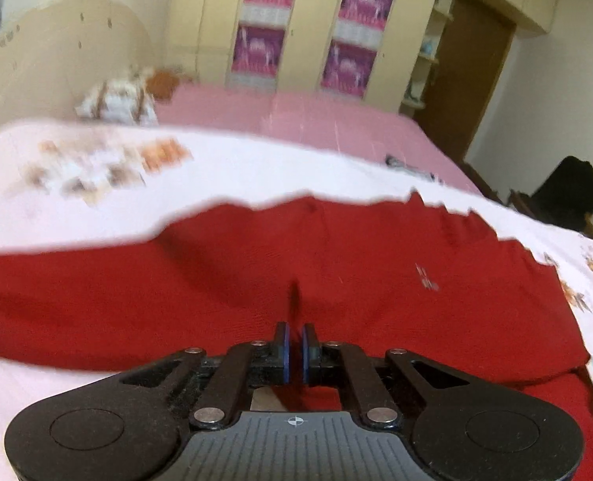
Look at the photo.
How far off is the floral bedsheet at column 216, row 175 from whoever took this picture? 0.31 m
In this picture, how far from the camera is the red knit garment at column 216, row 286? 0.19 m
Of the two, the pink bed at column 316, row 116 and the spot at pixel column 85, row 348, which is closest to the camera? the spot at pixel column 85, row 348
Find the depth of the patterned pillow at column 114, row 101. 0.98 m
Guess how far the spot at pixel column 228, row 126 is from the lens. 1.22 m
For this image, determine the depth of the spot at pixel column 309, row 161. 0.38 m
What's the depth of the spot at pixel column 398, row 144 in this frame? 1.29 m
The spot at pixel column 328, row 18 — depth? 1.88 m
